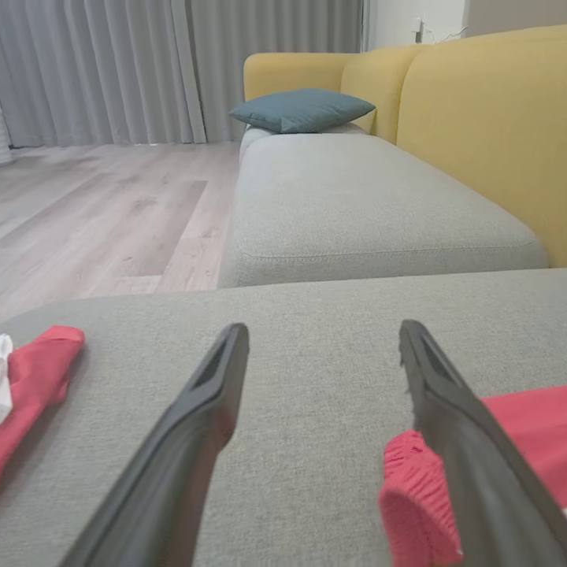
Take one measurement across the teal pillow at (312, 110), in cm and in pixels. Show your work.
Actual span ≈ 66.2 cm
Edges: (229, 113), (374, 108)
Span in pixels = √((374 − 229)² + (113 − 108)²) = 145 px
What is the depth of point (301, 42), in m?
3.22
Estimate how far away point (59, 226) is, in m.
1.64
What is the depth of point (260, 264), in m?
0.60
